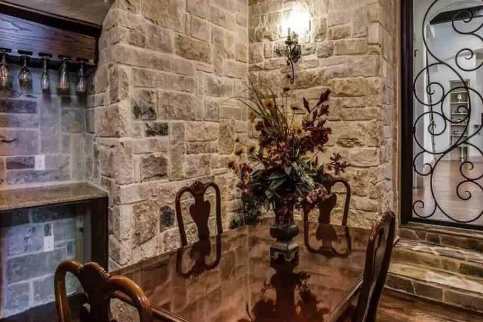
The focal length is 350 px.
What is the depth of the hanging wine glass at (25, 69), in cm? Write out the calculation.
Endpoints: (24, 55), (24, 86)
Physical size ≈ 18.8 cm
Size in pixels = 86 - 55 = 31 px
Distance from the camera = focal length × physical size / size in pixels = 350 × 18.8 / 31 = 212.3 cm
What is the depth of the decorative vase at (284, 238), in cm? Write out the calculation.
Endpoints: (284, 204), (284, 266)
Physical size ≈ 29.4 cm
Size in pixels = 266 - 204 = 62 px
Distance from the camera = focal length × physical size / size in pixels = 350 × 29.4 / 62 = 166.0 cm
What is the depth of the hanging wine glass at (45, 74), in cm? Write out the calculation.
Endpoints: (45, 57), (45, 92)
Physical size ≈ 22.3 cm
Size in pixels = 92 - 57 = 35 px
Distance from the camera = focal length × physical size / size in pixels = 350 × 22.3 / 35 = 223.0 cm
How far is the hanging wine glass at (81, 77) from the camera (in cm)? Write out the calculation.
Endpoints: (81, 61), (81, 93)
Physical size ≈ 22.2 cm
Size in pixels = 93 - 61 = 32 px
Distance from the camera = focal length × physical size / size in pixels = 350 × 22.2 / 32 = 242.8 cm
